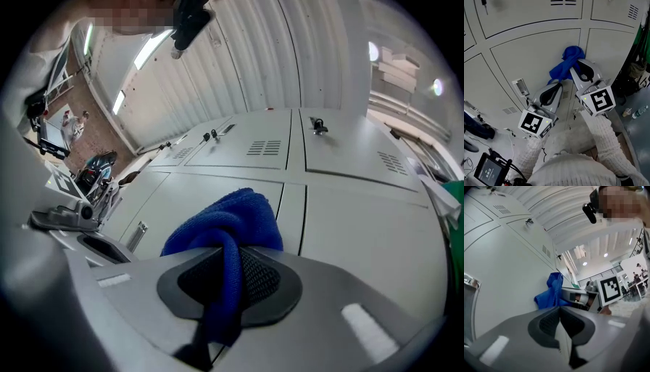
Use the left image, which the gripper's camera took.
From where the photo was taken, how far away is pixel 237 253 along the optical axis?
9.4cm

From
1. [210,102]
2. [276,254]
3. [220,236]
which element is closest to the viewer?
[276,254]

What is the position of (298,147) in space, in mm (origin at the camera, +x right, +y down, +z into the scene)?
(135, -81, 195)

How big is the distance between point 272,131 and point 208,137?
0.18m

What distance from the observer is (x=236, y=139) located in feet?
0.99

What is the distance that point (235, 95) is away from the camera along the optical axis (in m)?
1.25

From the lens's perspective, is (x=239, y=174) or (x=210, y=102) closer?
(x=239, y=174)

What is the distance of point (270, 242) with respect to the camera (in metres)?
0.10

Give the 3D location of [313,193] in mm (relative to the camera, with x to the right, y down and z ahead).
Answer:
(105, 8, 124)

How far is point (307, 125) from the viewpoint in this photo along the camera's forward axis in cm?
24.7

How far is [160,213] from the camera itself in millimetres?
189

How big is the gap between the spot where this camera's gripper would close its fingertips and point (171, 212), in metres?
0.13

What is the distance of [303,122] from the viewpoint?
0.27m

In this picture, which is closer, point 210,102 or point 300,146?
point 300,146

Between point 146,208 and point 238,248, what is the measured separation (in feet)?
0.78

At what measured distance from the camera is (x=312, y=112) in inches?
12.11

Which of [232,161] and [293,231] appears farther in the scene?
[232,161]

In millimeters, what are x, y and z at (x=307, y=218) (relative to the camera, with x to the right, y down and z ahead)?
(84, 35, 108)

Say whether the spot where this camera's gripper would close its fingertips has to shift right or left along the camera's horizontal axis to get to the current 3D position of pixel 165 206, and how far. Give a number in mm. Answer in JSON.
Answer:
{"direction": "left", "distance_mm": 129}

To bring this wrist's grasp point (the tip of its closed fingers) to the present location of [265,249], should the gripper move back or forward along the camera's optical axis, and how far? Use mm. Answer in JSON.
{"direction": "back", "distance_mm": 19}

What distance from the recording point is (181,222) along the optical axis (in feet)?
0.52

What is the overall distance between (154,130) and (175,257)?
3494mm

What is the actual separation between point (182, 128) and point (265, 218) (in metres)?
2.59

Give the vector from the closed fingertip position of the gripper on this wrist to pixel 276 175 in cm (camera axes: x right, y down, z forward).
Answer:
(7.6, -7.2, 5.9)

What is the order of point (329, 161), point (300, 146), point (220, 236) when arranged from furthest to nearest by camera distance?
point (300, 146) → point (329, 161) → point (220, 236)

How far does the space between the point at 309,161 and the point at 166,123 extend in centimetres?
291.3

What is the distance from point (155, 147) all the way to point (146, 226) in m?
3.55
